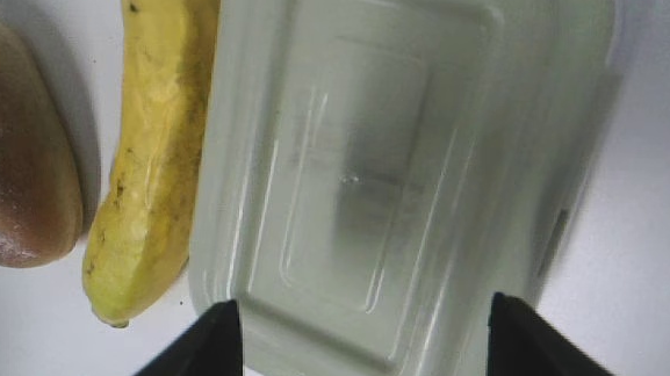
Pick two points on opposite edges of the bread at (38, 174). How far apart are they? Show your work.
Actual size ≈ 9.0 cm
Opposite edges: (38, 69), (38, 265)
Apparent size = 265 - 69 = 196 px
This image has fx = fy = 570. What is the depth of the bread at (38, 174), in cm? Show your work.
Distance from the camera = focal length * actual size / apparent size = 570 * 9.0 / 196 = 26.2 cm
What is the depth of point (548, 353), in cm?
9.3
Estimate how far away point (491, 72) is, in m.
0.13
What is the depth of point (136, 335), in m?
0.29
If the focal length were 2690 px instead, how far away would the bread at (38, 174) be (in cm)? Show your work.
Distance from the camera = focal length * actual size / apparent size = 2690 * 9.0 / 196 = 123.5 cm
